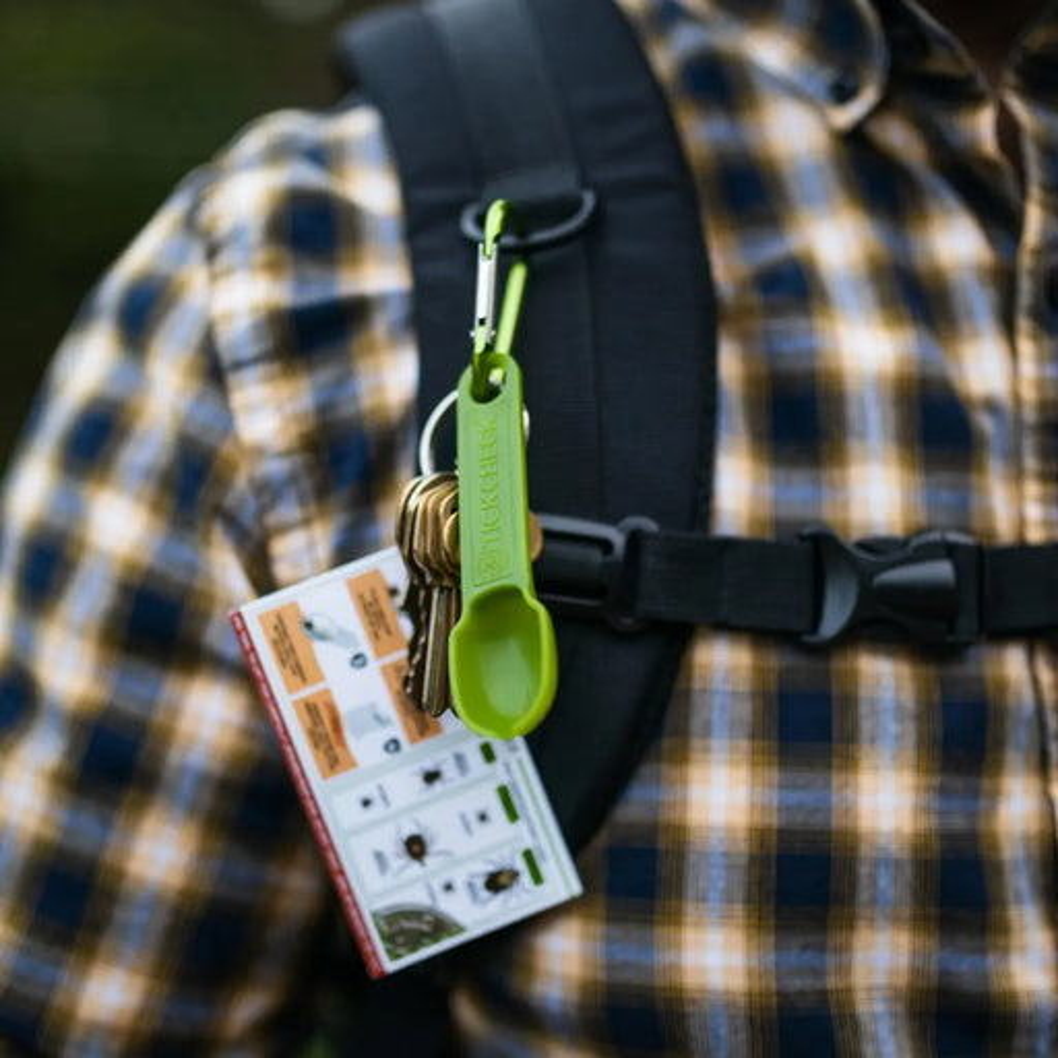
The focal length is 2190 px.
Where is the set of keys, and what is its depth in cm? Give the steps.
Pixel: (430, 583)
Opposite edges: (430, 474), (430, 713)
Span in the image = 713 - 474 = 239 px
Real span ≈ 5.6 cm
Distance from the camera = focal length · real span / span in the image = 2190 · 5.6 / 239 = 51.3 cm
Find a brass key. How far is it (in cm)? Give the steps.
Pixel: (416, 577)
Opposite edges: (414, 701), (418, 478)
Span in the image = √((418 - 414)² + (701 - 478)²) = 223 px
Real span ≈ 5.3 cm
Distance from the camera = focal length · real span / span in the image = 2190 · 5.3 / 223 = 52.0 cm
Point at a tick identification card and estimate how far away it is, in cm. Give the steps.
Pixel: (397, 775)
Opposite edges: (290, 589), (488, 928)
Span in the image = √((488 - 290)² + (928 - 589)²) = 393 px
Real span ≈ 9.7 cm
Distance from the camera = focal length · real span / span in the image = 2190 · 9.7 / 393 = 54.1 cm
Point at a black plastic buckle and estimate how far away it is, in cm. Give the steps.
Pixel: (897, 587)
Opposite edges: (817, 583), (980, 594)
Span in the image = √((980 - 817)² + (594 - 583)²) = 163 px
Real span ≈ 4.0 cm
Distance from the camera = focal length · real span / span in the image = 2190 · 4.0 / 163 = 53.7 cm
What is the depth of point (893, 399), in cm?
56.0
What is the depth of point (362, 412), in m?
0.554
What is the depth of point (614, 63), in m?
0.578
